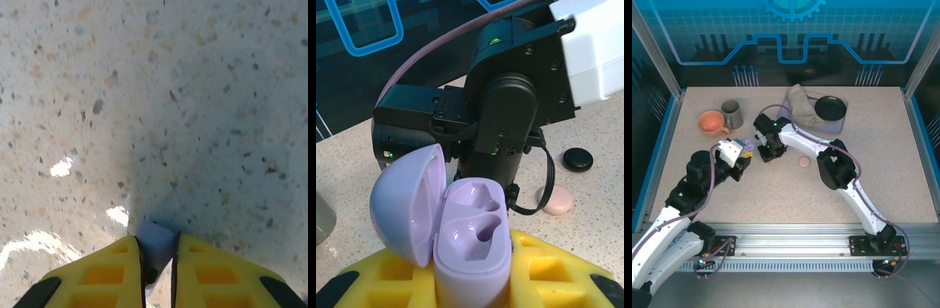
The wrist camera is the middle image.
The distance between the lens and the lilac charging case located at (473,240) is 69 millimeters.
The photo places the black round case located at (578,159) at a depth of 416 millimeters.
The spot at pixel (579,77) appears at a camera distance of 143 millimeters.
